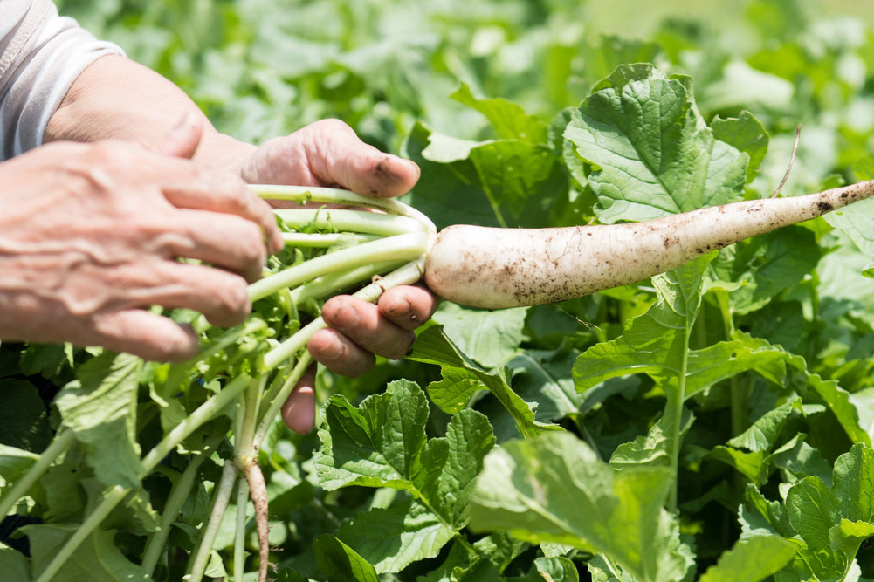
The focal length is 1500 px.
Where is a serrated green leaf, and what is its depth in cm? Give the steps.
Pixel: (574, 502)
Edge pixels: (482, 473), (664, 531)
Size in the image = √((664 − 482)² + (531 − 473)²) = 191 px
True size ≈ 6.5 cm
Distance = focal length × true size / size in the image = 1500 × 6.5 / 191 = 51.0 cm
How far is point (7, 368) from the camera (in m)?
0.651
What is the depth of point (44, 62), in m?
0.683
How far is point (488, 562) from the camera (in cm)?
62.9
